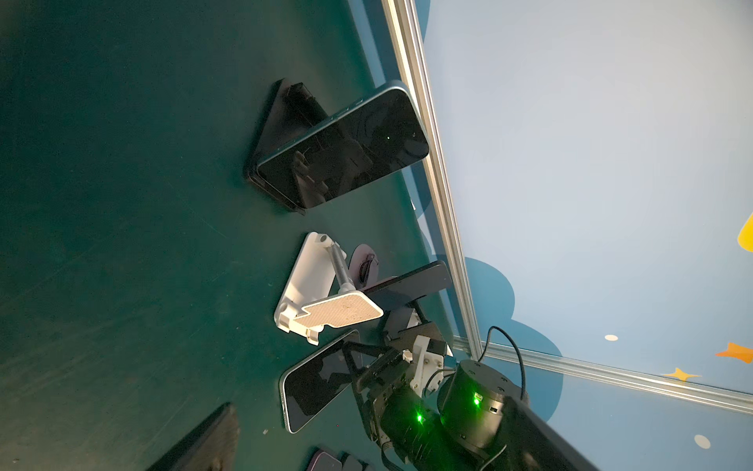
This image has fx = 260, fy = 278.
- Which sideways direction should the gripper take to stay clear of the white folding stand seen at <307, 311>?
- Right.
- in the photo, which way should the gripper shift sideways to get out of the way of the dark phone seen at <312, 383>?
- Right.
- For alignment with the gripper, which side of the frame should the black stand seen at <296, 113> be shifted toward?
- Right.
